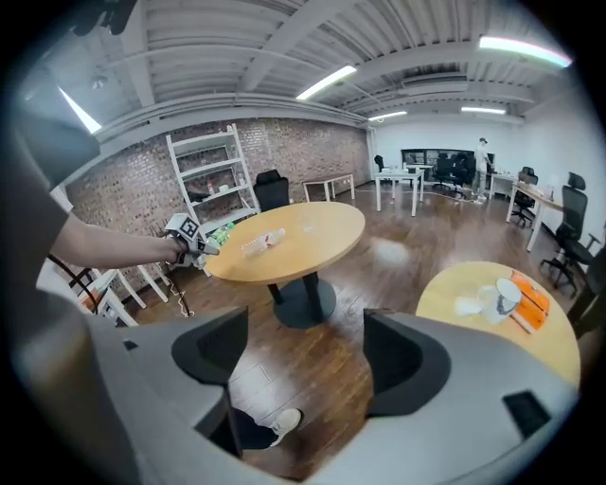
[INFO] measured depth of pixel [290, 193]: 3.4 m.
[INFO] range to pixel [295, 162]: 3.3 m.
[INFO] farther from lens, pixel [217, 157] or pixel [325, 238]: Pixel [217, 157].
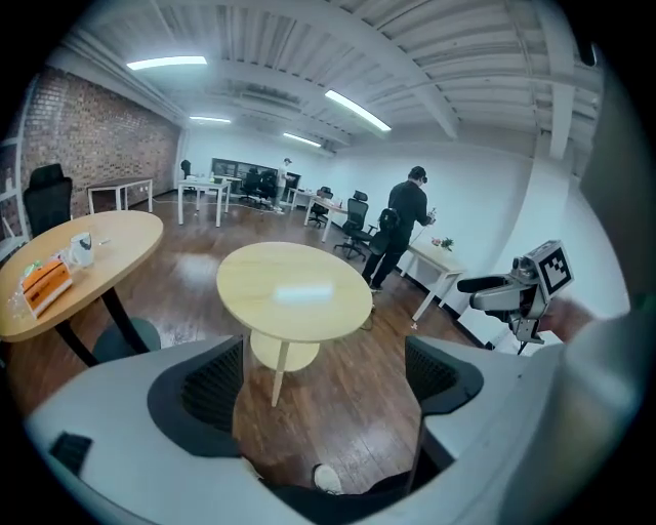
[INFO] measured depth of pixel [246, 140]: 4.2 m.
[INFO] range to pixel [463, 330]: 1.7 m.
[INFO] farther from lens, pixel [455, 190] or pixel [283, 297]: Pixel [455, 190].
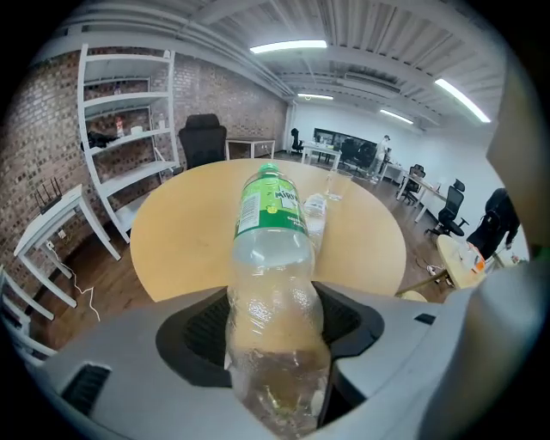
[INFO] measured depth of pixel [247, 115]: 3.0 m.
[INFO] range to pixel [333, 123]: 4.4 m.
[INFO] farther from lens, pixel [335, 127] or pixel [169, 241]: Pixel [335, 127].
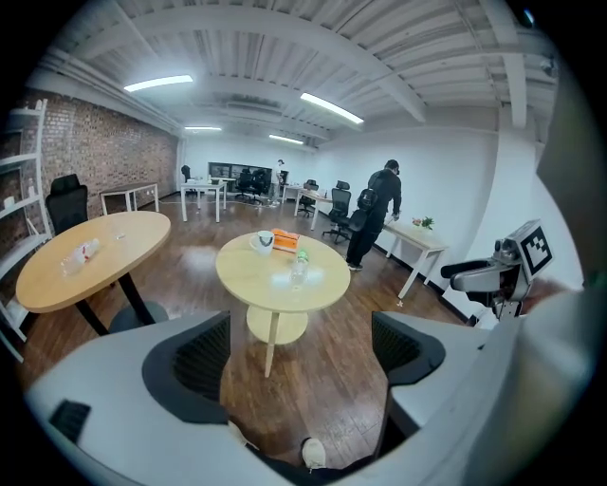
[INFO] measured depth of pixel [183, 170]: 3.9 m.
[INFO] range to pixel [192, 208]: 3.2 m.
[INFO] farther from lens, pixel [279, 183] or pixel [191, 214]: Pixel [279, 183].
